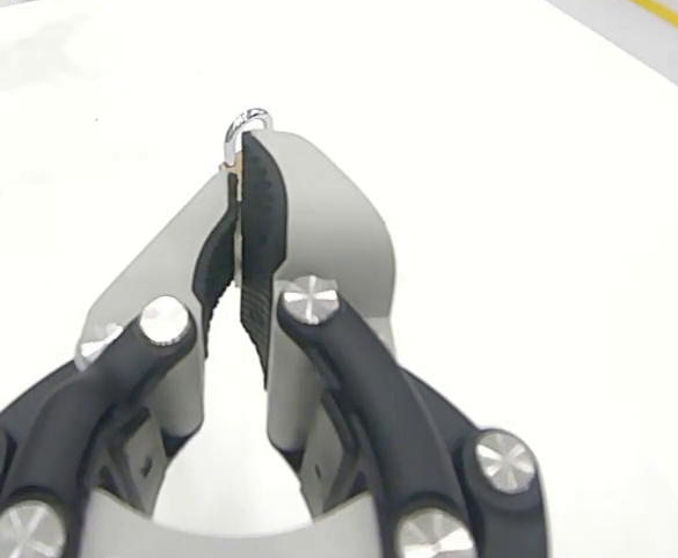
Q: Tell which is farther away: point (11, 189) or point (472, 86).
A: point (472, 86)
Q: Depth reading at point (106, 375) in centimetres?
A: about 7.7 cm
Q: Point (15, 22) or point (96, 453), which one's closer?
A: point (96, 453)
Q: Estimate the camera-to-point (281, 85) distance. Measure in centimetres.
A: about 43.1 cm
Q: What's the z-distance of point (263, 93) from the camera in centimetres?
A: about 42.4 cm
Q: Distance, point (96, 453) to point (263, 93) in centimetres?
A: about 39.3 cm
